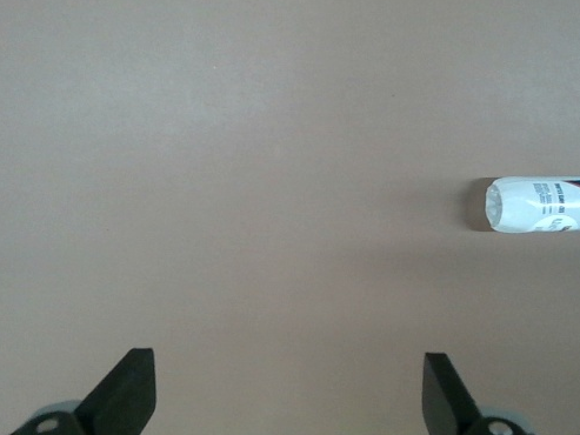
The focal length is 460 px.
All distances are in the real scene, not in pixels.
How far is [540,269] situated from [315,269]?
32.8 centimetres

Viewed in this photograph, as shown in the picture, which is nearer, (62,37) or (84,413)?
(84,413)

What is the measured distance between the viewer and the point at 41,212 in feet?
2.177

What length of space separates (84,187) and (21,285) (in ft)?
0.574

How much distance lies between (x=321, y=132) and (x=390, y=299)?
0.854 ft

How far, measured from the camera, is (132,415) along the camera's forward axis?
138 mm

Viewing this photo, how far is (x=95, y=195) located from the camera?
0.655m

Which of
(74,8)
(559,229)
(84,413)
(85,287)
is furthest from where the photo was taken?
(85,287)

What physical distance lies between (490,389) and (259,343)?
1.170ft

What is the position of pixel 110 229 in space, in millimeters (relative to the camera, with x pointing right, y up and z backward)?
(-254, -17, -663)

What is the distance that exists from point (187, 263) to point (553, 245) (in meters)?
0.529

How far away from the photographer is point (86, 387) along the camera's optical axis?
708 mm

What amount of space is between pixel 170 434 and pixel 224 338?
18.0 cm

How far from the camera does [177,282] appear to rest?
0.672 meters

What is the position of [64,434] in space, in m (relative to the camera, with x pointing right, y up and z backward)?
(-0.050, -0.049, -0.106)

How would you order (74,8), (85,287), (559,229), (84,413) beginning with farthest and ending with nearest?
(85,287)
(74,8)
(559,229)
(84,413)

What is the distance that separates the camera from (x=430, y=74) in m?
0.602

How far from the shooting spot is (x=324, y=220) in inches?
25.39

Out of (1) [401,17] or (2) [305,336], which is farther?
(2) [305,336]

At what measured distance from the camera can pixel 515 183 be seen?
57.0 centimetres

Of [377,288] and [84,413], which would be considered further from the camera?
[377,288]

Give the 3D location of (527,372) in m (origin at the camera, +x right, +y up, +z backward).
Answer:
(0.360, -0.235, -0.670)

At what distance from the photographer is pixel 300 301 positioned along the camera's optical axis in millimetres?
667
